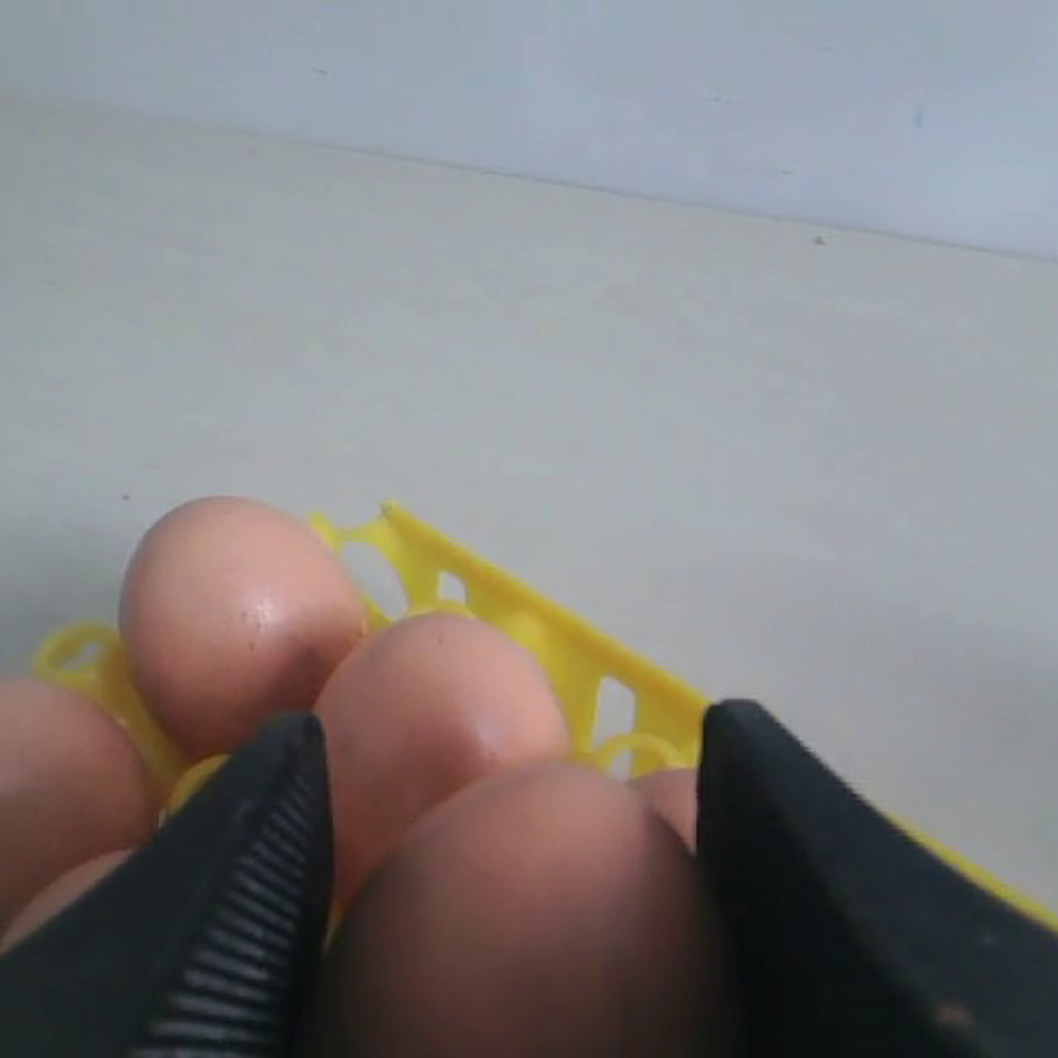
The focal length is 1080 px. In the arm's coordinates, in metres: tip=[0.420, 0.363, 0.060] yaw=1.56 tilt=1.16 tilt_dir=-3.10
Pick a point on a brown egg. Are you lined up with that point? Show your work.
Brown egg: at (534, 929)
Going straight down, the gripper lands: below the picture
Offset right in the picture ≈ 0.003 m
Offset up in the picture ≈ -0.022 m, after correcting for the viewing angle (in raw pixels, the point is above the landing spot)
Picture right, in the arm's axes = (cos(yaw), sin(yaw)) = (cos(1.56), sin(1.56)) = (0.011, 1.000)
Picture up, in the arm's axes = (-sin(yaw), cos(yaw)) = (-1.000, 0.011)
Move = offset right × picture right + offset up × picture up = 0.003 × (0.011, 1.000) + (-0.022) × (-1.000, 0.011) = (0.022, 0.003) m
Target = tip + move = (0.420, 0.363) + (0.022, 0.003) = (0.442, 0.366) m
Distance to move = √(0.022² + 0.003²) = 0.022 m
Lined up (within 0.02 m)? 0.022 ≥ 0.02, so no
